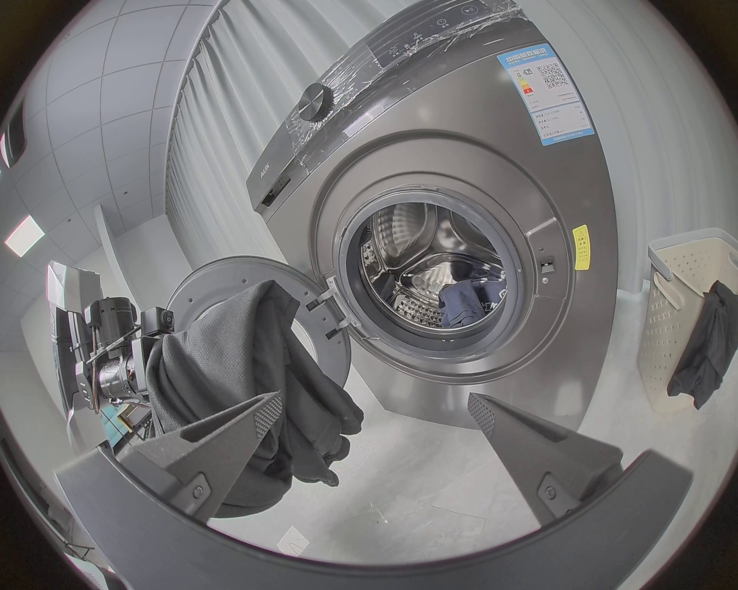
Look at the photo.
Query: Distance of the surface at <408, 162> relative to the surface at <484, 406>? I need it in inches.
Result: approx. 10.5 inches
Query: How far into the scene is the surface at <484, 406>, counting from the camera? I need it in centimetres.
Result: approx. 8.0 centimetres
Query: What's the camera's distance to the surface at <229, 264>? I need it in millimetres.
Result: approx. 342 millimetres
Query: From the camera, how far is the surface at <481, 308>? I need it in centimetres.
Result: approx. 44.2 centimetres
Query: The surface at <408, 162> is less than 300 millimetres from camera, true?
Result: yep
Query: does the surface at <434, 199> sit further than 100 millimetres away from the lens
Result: yep
